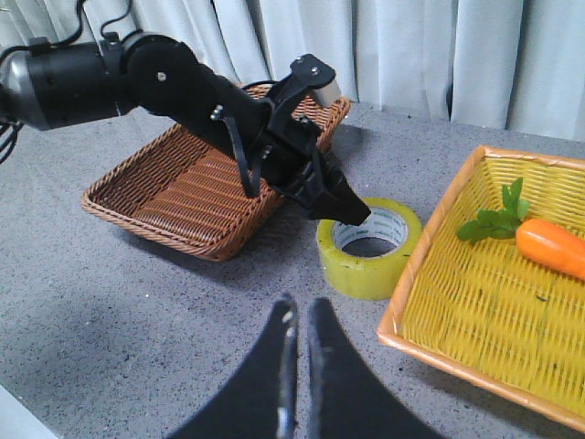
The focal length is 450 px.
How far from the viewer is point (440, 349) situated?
15.48 inches

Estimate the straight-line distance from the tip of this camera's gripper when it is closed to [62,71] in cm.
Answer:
27.8

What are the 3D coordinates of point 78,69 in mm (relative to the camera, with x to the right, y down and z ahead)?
(-150, -97, 310)

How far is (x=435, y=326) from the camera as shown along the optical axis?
1.325 feet

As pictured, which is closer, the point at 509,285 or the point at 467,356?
the point at 467,356

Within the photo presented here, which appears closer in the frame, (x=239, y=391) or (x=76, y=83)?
(x=239, y=391)

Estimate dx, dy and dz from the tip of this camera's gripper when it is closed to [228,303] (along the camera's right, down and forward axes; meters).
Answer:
(-0.076, 0.071, 0.375)

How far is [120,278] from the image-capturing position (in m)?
0.547

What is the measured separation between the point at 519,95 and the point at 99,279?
0.610 meters

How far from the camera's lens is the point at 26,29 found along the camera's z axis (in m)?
1.211

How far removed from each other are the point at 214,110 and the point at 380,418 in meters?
0.314

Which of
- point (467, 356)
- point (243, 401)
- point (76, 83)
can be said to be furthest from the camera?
point (467, 356)

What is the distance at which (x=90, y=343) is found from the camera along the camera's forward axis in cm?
48.1

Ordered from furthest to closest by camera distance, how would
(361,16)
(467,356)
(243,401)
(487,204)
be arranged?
(361,16), (487,204), (467,356), (243,401)

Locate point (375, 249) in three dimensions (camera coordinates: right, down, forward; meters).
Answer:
(0.092, 0.046, 0.521)

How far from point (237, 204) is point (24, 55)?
0.328 m

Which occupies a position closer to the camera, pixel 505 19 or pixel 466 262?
pixel 466 262

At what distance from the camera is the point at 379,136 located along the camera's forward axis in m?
0.690

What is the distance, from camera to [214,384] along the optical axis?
42.3 centimetres

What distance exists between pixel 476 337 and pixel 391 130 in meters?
0.377

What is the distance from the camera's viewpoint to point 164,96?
330 millimetres

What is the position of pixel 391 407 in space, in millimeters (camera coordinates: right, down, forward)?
(15, 30, 69)

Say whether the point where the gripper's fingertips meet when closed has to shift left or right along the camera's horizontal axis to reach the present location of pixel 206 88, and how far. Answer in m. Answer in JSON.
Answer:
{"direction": "left", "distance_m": 0.069}

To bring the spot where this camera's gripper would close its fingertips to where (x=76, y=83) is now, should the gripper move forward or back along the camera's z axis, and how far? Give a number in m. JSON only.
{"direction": "forward", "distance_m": 0.193}

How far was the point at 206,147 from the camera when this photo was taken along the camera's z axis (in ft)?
2.327

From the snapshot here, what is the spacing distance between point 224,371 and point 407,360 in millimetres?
172

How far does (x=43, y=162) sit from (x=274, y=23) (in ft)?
1.546
